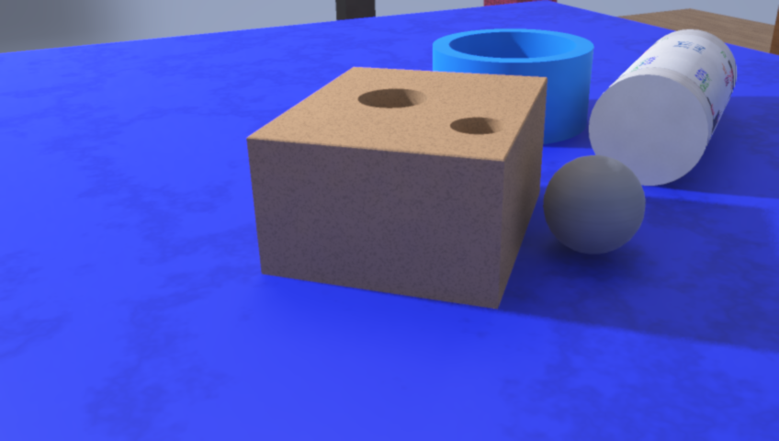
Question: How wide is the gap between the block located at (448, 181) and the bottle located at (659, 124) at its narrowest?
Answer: 3.4 cm

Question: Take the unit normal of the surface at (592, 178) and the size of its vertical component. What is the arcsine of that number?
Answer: 53°

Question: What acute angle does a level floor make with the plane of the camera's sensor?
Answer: 65°

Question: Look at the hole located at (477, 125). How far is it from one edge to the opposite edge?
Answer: 2.1 cm

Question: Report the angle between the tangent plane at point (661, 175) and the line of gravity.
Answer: 0°

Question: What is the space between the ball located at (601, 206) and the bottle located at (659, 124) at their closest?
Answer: 5.9 cm

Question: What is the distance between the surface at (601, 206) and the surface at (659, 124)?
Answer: 9.6 cm

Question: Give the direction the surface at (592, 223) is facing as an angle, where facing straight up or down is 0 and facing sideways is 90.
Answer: 89°

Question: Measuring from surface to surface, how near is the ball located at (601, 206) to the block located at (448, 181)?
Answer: 0.8 cm

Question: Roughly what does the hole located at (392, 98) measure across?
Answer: 3.0 cm

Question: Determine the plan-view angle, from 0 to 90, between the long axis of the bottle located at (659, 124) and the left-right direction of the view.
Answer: 61°

